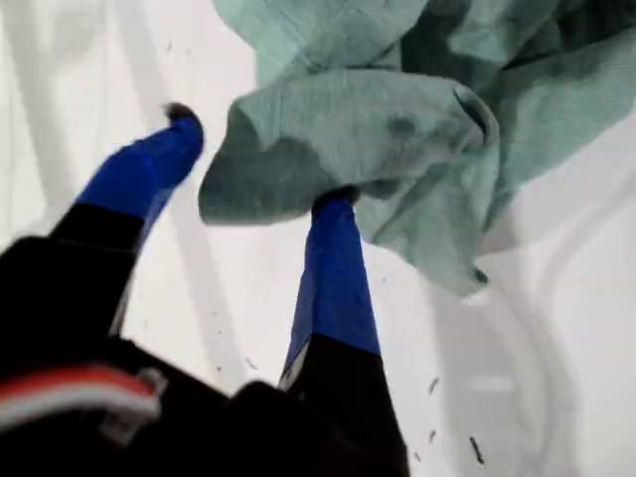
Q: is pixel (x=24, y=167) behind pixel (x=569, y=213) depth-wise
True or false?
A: true
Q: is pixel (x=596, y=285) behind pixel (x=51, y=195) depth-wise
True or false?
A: false
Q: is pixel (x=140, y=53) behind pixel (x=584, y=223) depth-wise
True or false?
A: true
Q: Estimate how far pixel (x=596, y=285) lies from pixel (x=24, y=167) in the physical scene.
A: 45.3 centimeters
